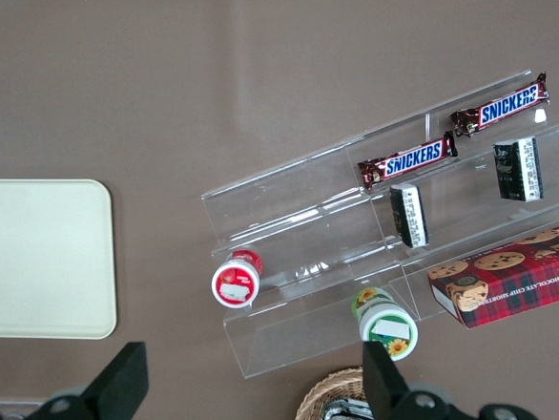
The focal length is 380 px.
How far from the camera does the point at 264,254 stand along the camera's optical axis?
58.6cm

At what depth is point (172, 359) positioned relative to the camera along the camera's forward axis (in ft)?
2.02

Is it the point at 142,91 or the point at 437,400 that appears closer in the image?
the point at 437,400

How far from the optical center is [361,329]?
0.37 m

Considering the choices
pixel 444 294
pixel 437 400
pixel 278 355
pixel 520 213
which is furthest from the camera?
pixel 520 213

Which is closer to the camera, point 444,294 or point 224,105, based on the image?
point 444,294

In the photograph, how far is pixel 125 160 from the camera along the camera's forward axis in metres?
0.59

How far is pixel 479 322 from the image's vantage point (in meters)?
0.36

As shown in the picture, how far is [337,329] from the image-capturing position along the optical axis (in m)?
0.49

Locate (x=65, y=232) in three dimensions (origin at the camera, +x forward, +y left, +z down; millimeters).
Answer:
(603, 338, 36)

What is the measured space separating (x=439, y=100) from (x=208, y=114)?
340 mm

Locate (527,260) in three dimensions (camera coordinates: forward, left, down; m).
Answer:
(0.383, -0.250, 0.051)

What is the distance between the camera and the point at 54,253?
609mm

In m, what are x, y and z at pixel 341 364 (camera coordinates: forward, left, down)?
(0.611, -0.101, 0.250)

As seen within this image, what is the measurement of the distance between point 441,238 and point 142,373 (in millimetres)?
524

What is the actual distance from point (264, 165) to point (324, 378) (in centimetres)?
34.6

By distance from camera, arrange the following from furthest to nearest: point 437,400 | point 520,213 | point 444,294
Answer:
point 520,213
point 444,294
point 437,400

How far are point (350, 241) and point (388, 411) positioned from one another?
485mm

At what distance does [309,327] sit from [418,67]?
40.2cm

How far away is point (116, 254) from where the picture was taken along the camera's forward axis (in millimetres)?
602

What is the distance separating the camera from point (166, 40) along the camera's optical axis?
0.56m

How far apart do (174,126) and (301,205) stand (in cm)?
22.8
